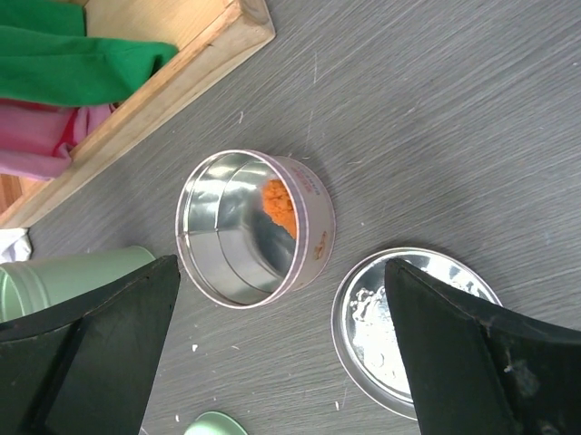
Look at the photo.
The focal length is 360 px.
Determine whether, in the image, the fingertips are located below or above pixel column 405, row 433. above
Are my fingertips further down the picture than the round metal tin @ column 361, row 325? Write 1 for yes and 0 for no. 0
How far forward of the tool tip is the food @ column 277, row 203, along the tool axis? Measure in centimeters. 12 centimeters
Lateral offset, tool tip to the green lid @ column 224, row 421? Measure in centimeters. 7 centimeters to the left
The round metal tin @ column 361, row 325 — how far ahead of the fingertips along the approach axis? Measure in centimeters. 5 centimeters
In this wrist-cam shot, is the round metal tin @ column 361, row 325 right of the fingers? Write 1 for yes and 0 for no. 1
